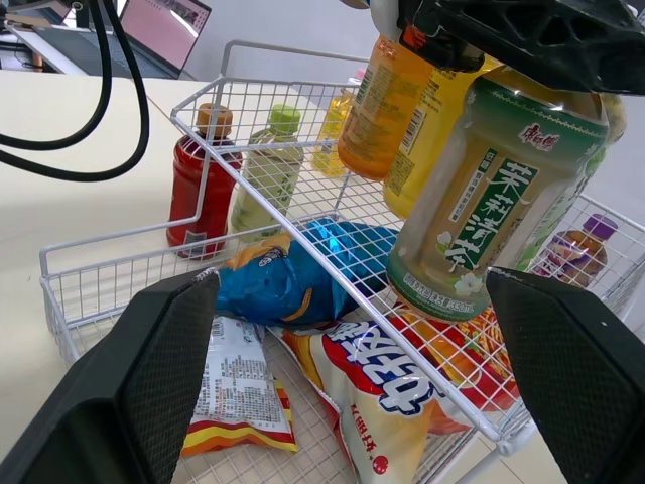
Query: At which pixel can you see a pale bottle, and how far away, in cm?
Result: column 264, row 171, 39.0 cm
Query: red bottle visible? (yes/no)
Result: yes
